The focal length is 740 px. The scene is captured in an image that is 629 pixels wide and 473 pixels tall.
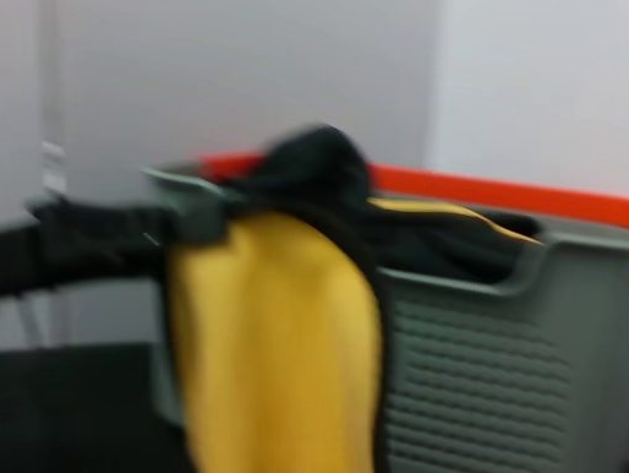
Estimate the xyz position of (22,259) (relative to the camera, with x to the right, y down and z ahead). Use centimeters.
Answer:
(-14.5, 1.1, 36.8)

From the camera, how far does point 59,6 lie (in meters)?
0.642

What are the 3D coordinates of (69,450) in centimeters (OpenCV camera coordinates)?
(-17.4, 15.2, 52.5)

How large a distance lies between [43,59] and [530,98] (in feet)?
1.458

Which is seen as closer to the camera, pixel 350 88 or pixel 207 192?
pixel 207 192

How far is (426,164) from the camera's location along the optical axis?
0.822 metres

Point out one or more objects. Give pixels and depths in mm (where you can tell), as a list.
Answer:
- towel [272, 374]
- storage box [493, 374]: 454 mm
- orange band [515, 190]

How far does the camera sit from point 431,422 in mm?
476

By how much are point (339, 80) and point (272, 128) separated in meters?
0.086

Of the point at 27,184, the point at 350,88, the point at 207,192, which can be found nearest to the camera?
the point at 207,192

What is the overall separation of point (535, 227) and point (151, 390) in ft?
1.155

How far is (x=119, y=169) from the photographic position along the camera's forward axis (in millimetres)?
697

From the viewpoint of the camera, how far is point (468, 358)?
0.457 metres

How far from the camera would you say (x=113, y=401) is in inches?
23.92

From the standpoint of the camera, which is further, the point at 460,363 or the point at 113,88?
the point at 113,88

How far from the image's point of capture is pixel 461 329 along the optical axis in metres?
0.454

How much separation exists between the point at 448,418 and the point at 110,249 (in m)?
0.239

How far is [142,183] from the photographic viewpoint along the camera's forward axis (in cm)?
70.7
